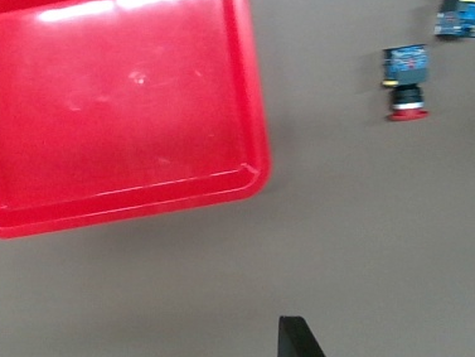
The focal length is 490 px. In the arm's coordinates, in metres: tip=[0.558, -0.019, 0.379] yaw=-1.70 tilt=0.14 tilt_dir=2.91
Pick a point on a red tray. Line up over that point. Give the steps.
Red tray: pixel (101, 92)
Where the gripper would land: (162, 120)
Offset right in the image ~ -0.067 m
Offset up in the image ~ 0.032 m
Image right, in the arm's axes = (cos(yaw), sin(yaw)) = (cos(-1.70), sin(-1.70)) = (-0.129, -0.992)
Image up, in the arm's axes = (-sin(yaw), cos(yaw)) = (0.992, -0.129)
Move = offset right * image right + offset up * image up = -0.067 * (-0.129, -0.992) + 0.032 * (0.992, -0.129) = (0.040, 0.062) m
New position = tip + move = (0.558, -0.019) + (0.040, 0.062) = (0.598, 0.043) m
Distance to move = sqrt(0.040**2 + 0.062**2) = 0.074 m
Lined up before the move (within 0.02 m)? 0.074 >= 0.02, so no
